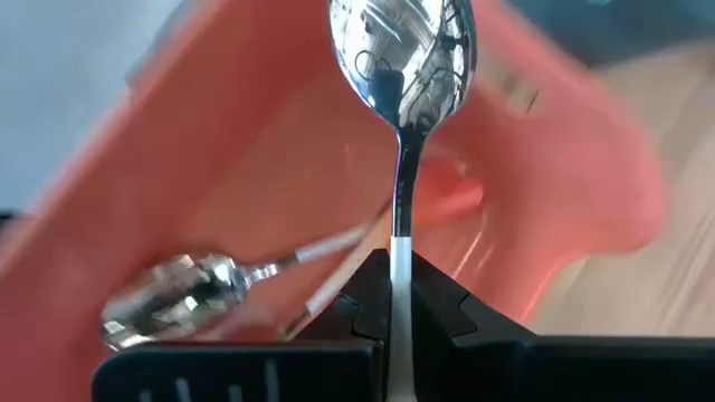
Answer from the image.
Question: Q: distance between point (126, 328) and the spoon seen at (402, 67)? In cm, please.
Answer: 13 centimetres or so.

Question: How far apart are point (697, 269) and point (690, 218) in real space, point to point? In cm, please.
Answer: Somewhere around 3 centimetres.

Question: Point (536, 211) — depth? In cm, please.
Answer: Approximately 15 centimetres.

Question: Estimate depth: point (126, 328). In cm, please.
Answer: Roughly 13 centimetres.

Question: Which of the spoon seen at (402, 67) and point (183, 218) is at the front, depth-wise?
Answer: The spoon seen at (402, 67), it seems.

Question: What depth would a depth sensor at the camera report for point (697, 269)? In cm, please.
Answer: Estimated at 20 centimetres.

